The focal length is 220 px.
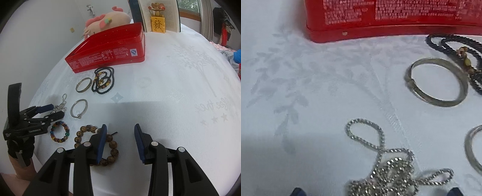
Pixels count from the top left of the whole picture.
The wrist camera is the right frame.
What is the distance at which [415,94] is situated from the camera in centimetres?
15.7

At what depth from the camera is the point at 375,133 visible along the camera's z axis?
0.446 ft

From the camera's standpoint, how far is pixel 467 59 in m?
0.175

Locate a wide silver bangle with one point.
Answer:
[436,82]

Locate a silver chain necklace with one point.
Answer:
(376,186)

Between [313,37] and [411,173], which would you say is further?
[313,37]

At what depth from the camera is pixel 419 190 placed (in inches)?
4.40

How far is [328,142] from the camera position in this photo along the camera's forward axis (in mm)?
133

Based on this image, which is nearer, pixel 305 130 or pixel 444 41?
pixel 305 130

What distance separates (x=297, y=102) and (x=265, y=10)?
17.6 cm

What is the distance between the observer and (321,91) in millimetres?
160

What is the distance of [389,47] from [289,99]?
9.6 cm

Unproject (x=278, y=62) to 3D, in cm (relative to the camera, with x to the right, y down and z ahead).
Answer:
(-7.3, -3.3, 18.3)

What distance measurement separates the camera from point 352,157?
0.126 metres

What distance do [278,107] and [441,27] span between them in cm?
16.9

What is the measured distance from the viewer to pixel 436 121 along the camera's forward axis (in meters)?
0.142

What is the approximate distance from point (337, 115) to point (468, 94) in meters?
0.101

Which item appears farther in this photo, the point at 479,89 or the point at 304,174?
the point at 479,89

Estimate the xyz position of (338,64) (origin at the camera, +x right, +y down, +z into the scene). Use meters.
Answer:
(-0.019, -0.027, 0.178)
